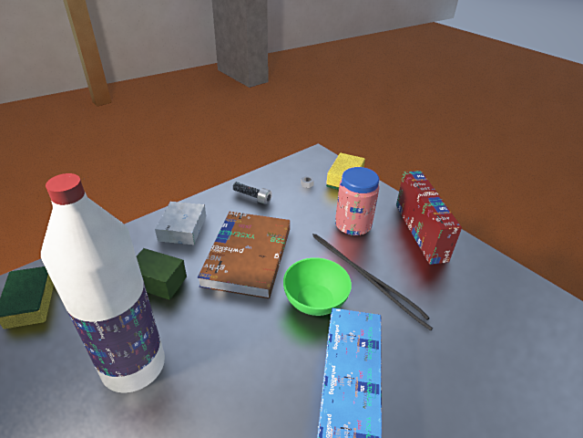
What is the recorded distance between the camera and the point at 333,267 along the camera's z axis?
0.71 m

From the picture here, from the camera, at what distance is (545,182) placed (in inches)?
97.10

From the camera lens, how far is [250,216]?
82.1 centimetres

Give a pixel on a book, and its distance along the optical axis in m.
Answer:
(246, 255), 0.741 m

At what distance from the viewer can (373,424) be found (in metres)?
0.47

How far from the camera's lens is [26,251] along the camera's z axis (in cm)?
193.2

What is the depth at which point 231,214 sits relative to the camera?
824 mm

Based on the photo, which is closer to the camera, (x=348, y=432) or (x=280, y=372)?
(x=348, y=432)

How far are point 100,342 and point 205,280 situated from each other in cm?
22.6

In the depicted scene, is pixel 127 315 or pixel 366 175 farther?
pixel 366 175

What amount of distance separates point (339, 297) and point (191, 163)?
6.588 ft

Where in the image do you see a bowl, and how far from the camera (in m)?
(316,286), 0.716 m

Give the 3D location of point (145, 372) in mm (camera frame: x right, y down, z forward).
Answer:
(-193, 203, 561)

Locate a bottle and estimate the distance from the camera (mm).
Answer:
(101, 286), 442 mm

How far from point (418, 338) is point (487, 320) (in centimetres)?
12.4

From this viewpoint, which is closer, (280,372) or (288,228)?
(280,372)

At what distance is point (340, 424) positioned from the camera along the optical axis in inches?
18.54

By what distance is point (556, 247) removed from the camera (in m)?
2.04

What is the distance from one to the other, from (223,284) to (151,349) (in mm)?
173

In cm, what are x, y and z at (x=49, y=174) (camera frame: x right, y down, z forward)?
(-136.7, -25.0, 240.1)
